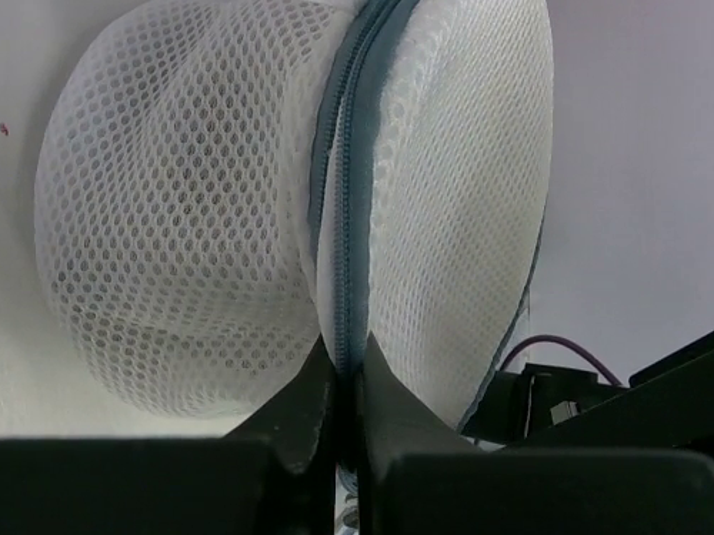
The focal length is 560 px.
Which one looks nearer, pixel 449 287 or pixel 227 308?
pixel 227 308

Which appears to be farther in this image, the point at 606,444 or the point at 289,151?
the point at 606,444

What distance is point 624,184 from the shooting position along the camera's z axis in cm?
65.1

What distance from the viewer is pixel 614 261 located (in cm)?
68.4

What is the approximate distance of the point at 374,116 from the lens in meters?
0.122

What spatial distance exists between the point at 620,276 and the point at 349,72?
655 millimetres

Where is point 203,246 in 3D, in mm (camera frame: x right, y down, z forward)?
(-40, -6, 146)

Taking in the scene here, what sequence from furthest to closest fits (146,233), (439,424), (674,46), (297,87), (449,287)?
(674,46) → (449,287) → (146,233) → (297,87) → (439,424)

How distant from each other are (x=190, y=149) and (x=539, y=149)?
0.138 meters

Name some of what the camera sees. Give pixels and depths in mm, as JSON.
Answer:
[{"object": "bag", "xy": [170, 211], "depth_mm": 149}]

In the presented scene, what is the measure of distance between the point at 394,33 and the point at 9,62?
12.6 centimetres

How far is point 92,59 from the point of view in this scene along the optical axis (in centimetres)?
16.5

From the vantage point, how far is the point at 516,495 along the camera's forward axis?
3.3 centimetres

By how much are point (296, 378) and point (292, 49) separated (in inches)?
3.11

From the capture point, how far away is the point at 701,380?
0.147 metres

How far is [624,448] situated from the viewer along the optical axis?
0.155 m

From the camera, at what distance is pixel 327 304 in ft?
0.391

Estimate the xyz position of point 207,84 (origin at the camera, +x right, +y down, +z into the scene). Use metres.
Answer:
(-0.039, -0.048, 0.145)
